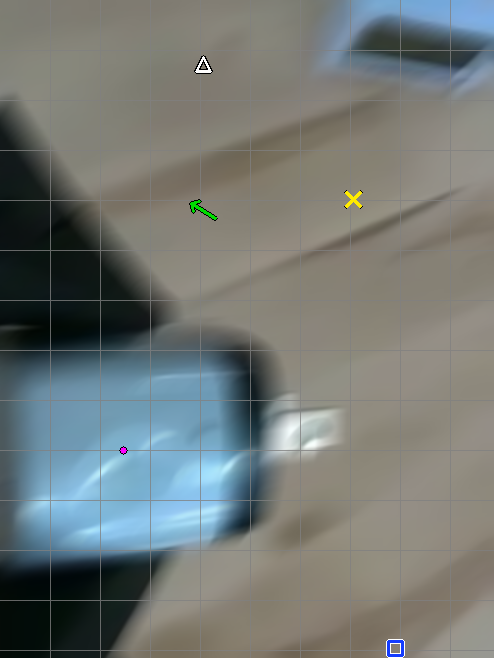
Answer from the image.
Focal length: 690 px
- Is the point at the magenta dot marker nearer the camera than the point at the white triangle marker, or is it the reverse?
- It's the point at the magenta dot marker.
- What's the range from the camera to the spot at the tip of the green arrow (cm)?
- It's 23.3 centimeters away.
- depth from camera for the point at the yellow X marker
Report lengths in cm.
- Depth: 25.1 centimeters.
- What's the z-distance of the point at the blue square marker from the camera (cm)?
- Around 22.3 centimeters.
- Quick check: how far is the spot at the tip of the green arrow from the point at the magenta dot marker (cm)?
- ~16.1 centimeters
